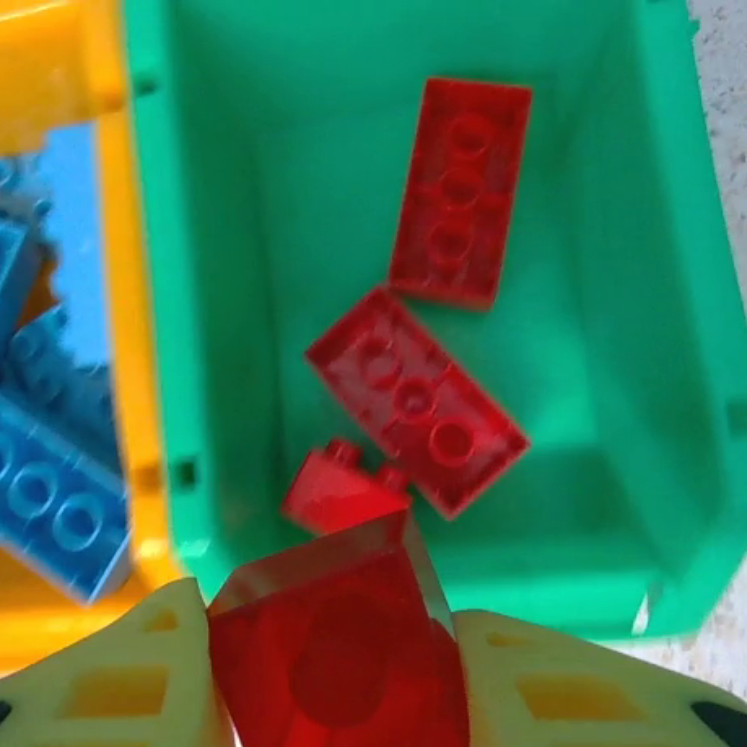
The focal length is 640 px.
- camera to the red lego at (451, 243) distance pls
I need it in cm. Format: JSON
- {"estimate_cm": 18.8}
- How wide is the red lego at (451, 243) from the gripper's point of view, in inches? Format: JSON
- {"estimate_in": 1.2}
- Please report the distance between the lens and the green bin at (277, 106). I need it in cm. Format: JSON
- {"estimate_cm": 20.1}
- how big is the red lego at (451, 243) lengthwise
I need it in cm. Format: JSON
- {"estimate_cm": 6.5}
